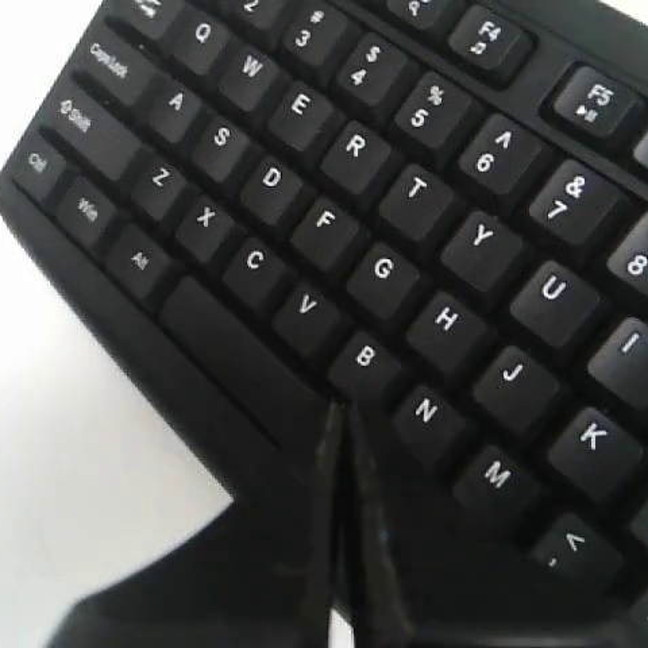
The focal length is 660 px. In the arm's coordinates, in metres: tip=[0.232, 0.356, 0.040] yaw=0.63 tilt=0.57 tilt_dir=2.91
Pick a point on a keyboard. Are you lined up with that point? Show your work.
Keyboard: pixel (478, 216)
Spot straight below the gripper: (394, 455)
Gap right in the picture ≈ 0.019 m
Gap up in the picture ≈ 0.054 m
Picture right, in the arm's axes = (cos(yaw), sin(yaw)) = (cos(0.63), sin(0.63)) = (0.808, 0.589)
Picture up, in the arm's axes = (-sin(yaw), cos(yaw)) = (-0.589, 0.808)
Move = gap right × picture right + gap up × picture up = 0.019 × (0.808, 0.589) + 0.054 × (-0.589, 0.808) = (-0.016, 0.055) m
New position = tip + move = (0.232, 0.356) + (-0.016, 0.055) = (0.216, 0.411) m
Length of the move = √((-0.016)² + 0.055²) = 0.057 m
Lined up (within 0.02 m)? 0.057 ≥ 0.02, so no
